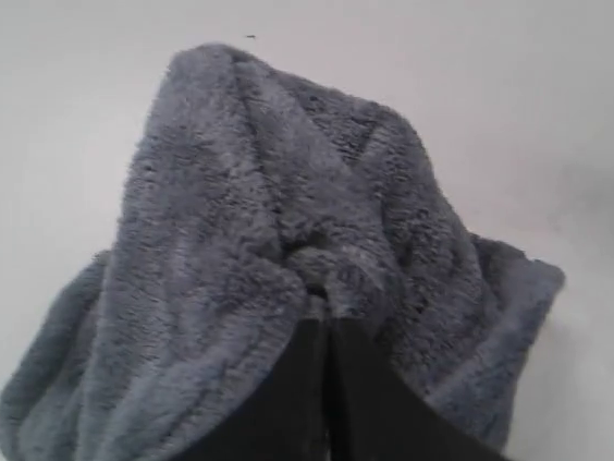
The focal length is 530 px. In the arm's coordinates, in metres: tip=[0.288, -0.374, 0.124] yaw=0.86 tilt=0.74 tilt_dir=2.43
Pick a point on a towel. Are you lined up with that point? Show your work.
Towel: pixel (271, 218)
Spot straight below the gripper: (327, 418)
Error right in the image: about -0.020 m
Error up in the image: about 0.058 m
Image right, in the arm's axes = (cos(yaw), sin(yaw)) = (cos(0.86), sin(0.86)) = (0.652, 0.758)
Image up, in the arm's axes = (-sin(yaw), cos(yaw)) = (-0.758, 0.652)
Move = error right * image right + error up * image up = -0.020 * (0.652, 0.758) + 0.058 * (-0.758, 0.652) = (-0.057, 0.023) m
New position = tip + move = (0.288, -0.374) + (-0.057, 0.023) = (0.231, -0.351) m
Distance to move = sqrt((-0.057)^2 + 0.023^2) = 0.061 m
Lined up (within 0.02 m)? 0.061 >= 0.02, so no
